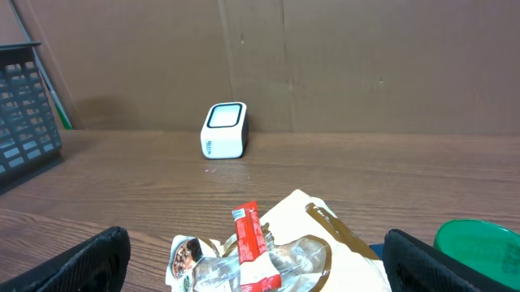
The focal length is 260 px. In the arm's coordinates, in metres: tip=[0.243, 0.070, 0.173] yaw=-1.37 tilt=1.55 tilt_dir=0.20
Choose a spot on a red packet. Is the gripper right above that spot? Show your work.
Red packet: pixel (261, 279)
Spot straight below the gripper: below the picture
Offset right in the picture ≈ -0.012 m
Offset up in the picture ≈ 0.071 m
Picture right, in the arm's axes = (cos(yaw), sin(yaw)) = (cos(-1.37), sin(-1.37)) = (0.199, -0.980)
Picture up, in the arm's axes = (-sin(yaw), cos(yaw)) = (0.980, 0.199)
Move = offset right · picture right + offset up · picture up = -0.012 · (0.199, -0.980) + 0.071 · (0.980, 0.199) = (0.067, 0.026) m
Target = tip + move = (0.243, 0.070) + (0.067, 0.026) = (0.310, 0.096) m
Length of the move = √(0.067² + 0.026²) = 0.072 m
Lined up (within 0.02 m)? 0.072 ≥ 0.02, so no
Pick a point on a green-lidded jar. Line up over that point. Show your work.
Green-lidded jar: pixel (475, 242)
Spot straight below the gripper: below the picture
Offset right in the picture ≈ 0.156 m
Offset up in the picture ≈ 0.079 m
Picture right, in the arm's axes = (cos(yaw), sin(yaw)) = (cos(-1.37), sin(-1.37)) = (0.199, -0.980)
Picture up, in the arm's axes = (-sin(yaw), cos(yaw)) = (0.980, 0.199)
Move = offset right · picture right + offset up · picture up = 0.156 · (0.199, -0.980) + 0.079 · (0.980, 0.199) = (0.108, -0.137) m
Target = tip + move = (0.243, 0.070) + (0.108, -0.137) = (0.351, -0.067) m
Length of the move = √(0.108² + (-0.137)²) = 0.174 m
Lined up to begin with (within 0.02 m)? 0.174 ≥ 0.02, so no
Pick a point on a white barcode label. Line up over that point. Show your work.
White barcode label: pixel (239, 213)
Spot straight below the gripper: below the picture
Offset right in the picture ≈ -0.042 m
Offset up in the picture ≈ 0.182 m
Picture right, in the arm's axes = (cos(yaw), sin(yaw)) = (cos(-1.37), sin(-1.37)) = (0.199, -0.980)
Picture up, in the arm's axes = (-sin(yaw), cos(yaw)) = (0.980, 0.199)
Move = offset right · picture right + offset up · picture up = -0.042 · (0.199, -0.980) + 0.182 · (0.980, 0.199) = (0.170, 0.077) m
Target = tip + move = (0.243, 0.070) + (0.170, 0.077) = (0.413, 0.147) m
Length of the move = √(0.170² + 0.077²) = 0.187 m
Lined up to begin with (within 0.02 m)? 0.187 ≥ 0.02, so no
